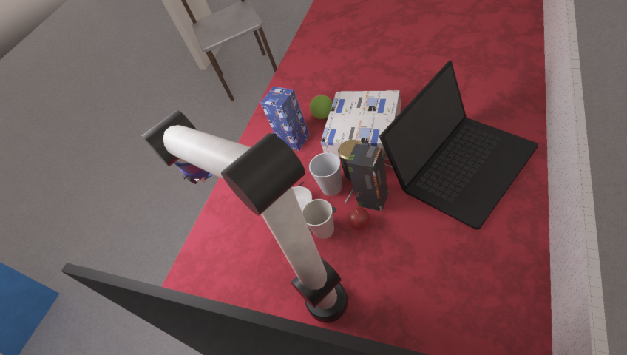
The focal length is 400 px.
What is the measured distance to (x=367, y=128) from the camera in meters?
1.187

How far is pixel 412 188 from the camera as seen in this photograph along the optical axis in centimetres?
109.4

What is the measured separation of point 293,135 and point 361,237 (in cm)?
39.8

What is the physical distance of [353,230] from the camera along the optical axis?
107.2 cm

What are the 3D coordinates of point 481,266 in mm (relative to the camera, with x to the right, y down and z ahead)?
(395, 209, 931)

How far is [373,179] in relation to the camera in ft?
3.203

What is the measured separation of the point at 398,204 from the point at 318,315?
1.221ft

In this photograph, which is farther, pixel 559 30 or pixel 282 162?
pixel 559 30

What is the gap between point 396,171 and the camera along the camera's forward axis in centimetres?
105.3

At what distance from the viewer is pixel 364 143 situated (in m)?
1.158

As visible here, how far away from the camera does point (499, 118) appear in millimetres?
1185

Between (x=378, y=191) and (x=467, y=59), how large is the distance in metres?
0.678

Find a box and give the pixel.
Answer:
(360, 118)

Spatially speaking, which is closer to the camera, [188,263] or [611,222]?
[188,263]

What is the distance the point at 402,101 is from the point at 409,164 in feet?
1.085

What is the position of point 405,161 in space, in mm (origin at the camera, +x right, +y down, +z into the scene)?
(247, -43, 1066)

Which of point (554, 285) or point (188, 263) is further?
point (188, 263)

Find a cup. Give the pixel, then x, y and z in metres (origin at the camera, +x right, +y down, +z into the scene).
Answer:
(318, 216), at (0.013, 0.107, 1.092)

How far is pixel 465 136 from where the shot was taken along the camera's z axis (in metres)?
1.159
